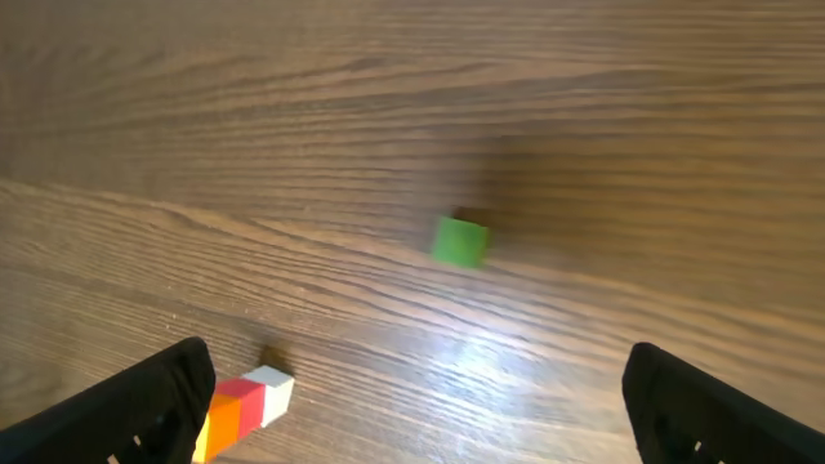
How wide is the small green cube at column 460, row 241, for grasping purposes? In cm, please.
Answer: 3.0 cm.
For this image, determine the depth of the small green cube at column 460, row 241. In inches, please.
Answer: 9.6 in.
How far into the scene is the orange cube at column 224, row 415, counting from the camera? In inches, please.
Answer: 9.2 in.
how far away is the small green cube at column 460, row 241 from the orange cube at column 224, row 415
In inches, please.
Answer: 6.5 in.
